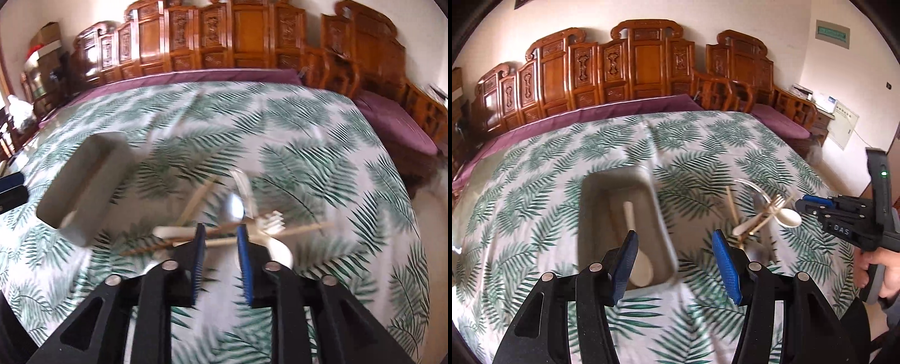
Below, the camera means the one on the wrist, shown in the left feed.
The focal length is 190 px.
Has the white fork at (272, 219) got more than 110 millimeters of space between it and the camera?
Yes.
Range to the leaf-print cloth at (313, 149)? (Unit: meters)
0.31 meters.
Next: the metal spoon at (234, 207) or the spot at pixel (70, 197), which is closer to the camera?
The metal spoon at (234, 207).
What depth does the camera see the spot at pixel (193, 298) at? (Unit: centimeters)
6 centimeters.
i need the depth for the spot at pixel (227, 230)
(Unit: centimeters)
22 centimeters.
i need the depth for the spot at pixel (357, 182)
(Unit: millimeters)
254 millimeters.
